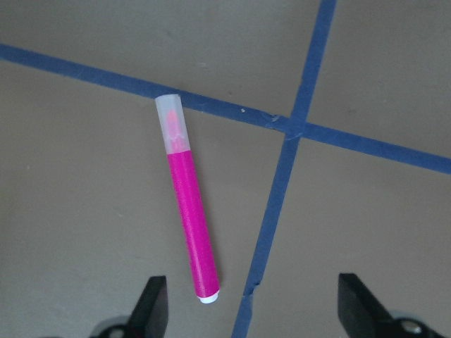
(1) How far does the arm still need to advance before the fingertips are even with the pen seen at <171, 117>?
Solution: about 50 mm
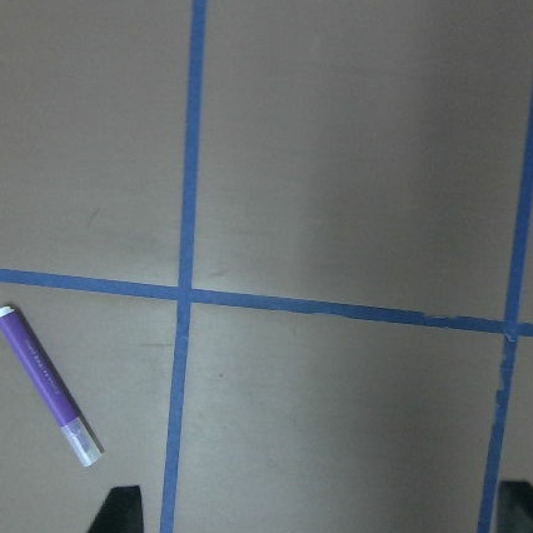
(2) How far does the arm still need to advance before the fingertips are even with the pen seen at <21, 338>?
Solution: about 267 mm
